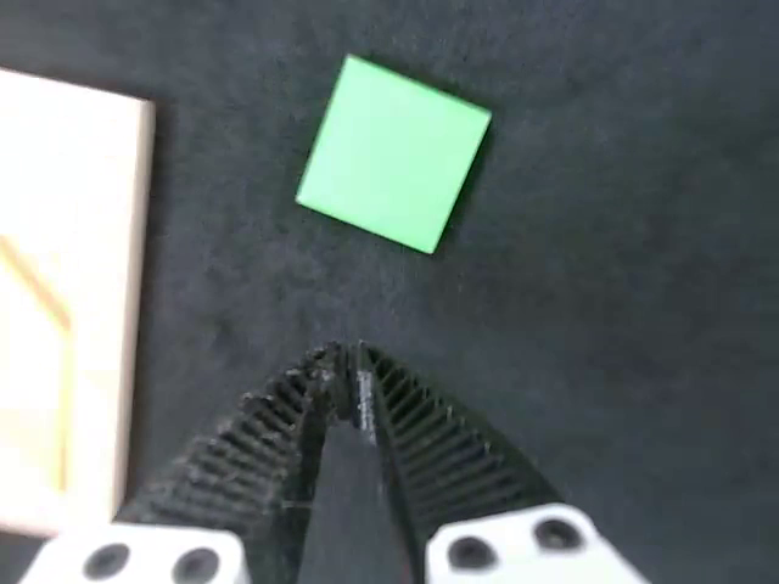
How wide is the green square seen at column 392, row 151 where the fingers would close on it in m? 0.037
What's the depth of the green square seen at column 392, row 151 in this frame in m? 0.132
